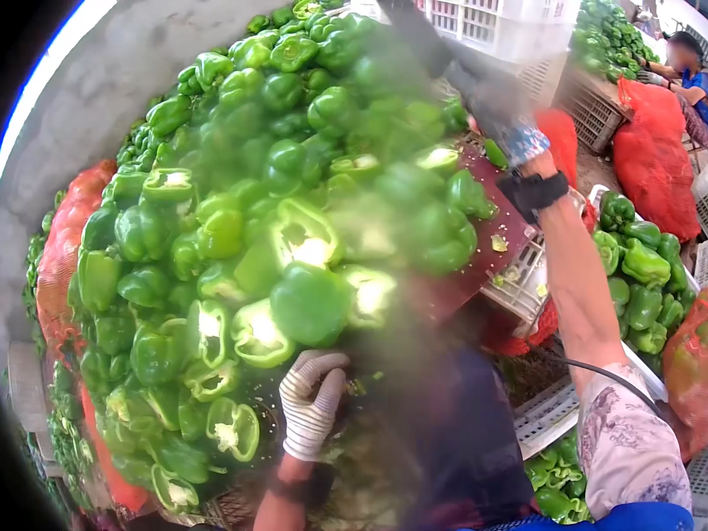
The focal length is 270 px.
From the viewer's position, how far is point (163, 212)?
1.387 feet

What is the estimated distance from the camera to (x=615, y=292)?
13.83 inches

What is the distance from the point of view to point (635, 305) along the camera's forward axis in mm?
310

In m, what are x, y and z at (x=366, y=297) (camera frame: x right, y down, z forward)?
(0.015, 0.040, 0.338)

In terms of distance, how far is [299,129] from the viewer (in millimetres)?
448

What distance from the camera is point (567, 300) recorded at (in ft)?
0.699

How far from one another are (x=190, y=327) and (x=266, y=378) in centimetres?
13.9

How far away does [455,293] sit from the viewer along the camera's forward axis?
0.368 m

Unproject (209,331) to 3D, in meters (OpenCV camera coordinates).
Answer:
(-0.210, 0.089, 0.342)

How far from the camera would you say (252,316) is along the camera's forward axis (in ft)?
1.173

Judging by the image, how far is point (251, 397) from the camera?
0.361 meters

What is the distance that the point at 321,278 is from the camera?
0.328 meters

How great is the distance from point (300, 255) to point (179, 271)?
20.4 centimetres

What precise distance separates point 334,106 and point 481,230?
30.6 centimetres

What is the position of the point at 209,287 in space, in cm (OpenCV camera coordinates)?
(-20.6, 2.8, 34.5)
